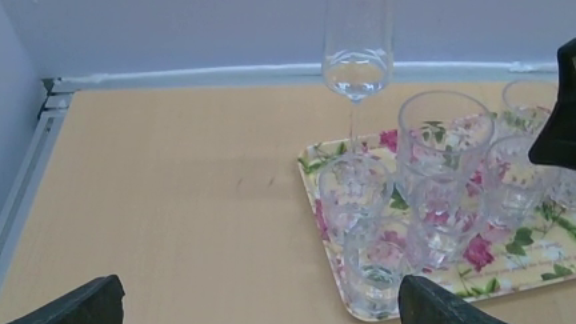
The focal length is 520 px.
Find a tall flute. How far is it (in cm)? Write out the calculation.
Location: (362, 8)
Edge pixels: (325, 33), (392, 36)
Apparent span = √((392 − 325)² + (36 − 33)²) = 67 px
Actual span ≈ 5.2 cm
Distance = focal length × actual span ÷ apparent span = 520 × 5.2 ÷ 67 = 40.4 cm
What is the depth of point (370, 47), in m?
0.404
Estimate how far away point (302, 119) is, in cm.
60.5
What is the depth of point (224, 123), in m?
0.606
